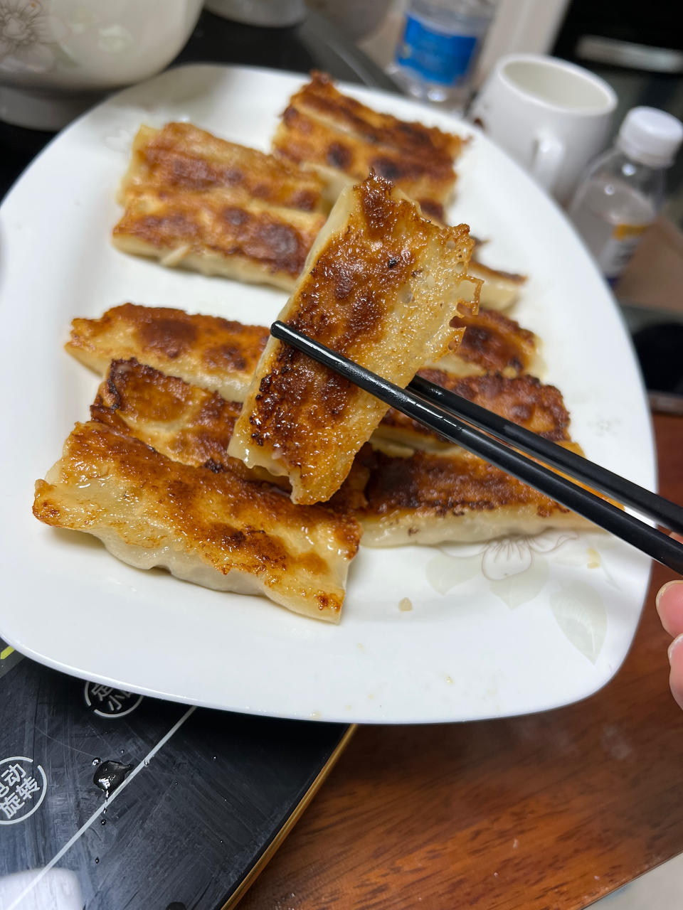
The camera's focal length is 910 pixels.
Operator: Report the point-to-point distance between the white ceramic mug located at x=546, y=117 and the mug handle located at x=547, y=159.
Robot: approx. 2.9 cm
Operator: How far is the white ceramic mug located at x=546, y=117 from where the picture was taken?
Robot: approx. 65.2 cm
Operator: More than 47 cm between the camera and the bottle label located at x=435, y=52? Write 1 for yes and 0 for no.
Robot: 1
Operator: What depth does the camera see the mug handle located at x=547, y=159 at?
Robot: approx. 65.6 cm
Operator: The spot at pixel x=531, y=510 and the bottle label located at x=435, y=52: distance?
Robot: approx. 48.4 cm
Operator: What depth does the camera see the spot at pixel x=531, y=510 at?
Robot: approx. 44.8 cm
